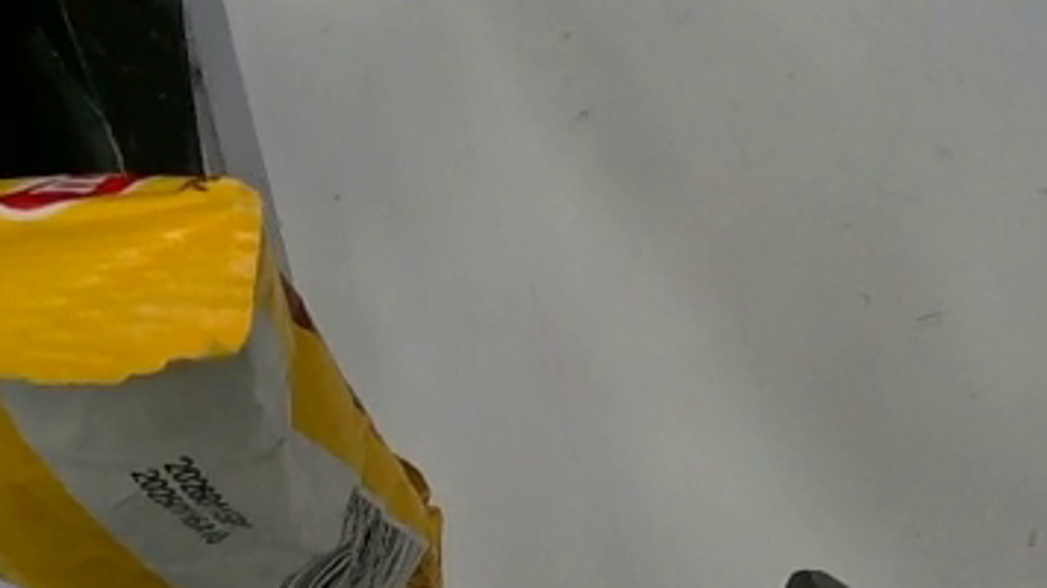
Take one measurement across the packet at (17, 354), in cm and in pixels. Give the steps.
True size ~ 3.3 cm
Edges: (17, 180), (17, 583)
Apparent size = 583 - 180 = 403 px
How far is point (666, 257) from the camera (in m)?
0.366
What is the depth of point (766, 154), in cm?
35.5
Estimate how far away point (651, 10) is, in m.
0.389
